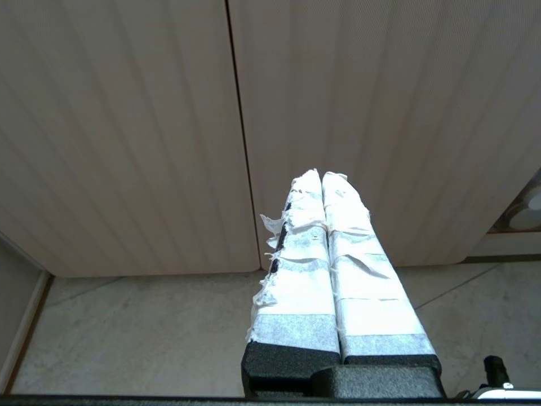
Camera distance of the point at (x=484, y=62)?
37 centimetres
Measure the point at (x=41, y=188) to the point at (x=446, y=221), straight line.
64 centimetres
camera distance: the point at (x=41, y=188) less than the point at (x=446, y=221)?
yes
Is it the point at (x=316, y=106) or the point at (x=482, y=351) that's closer to the camera?
the point at (x=316, y=106)
how far apart the point at (x=224, y=67) and the point at (x=316, y=106)
11 centimetres
Depth to the point at (x=475, y=85), please.
39 centimetres
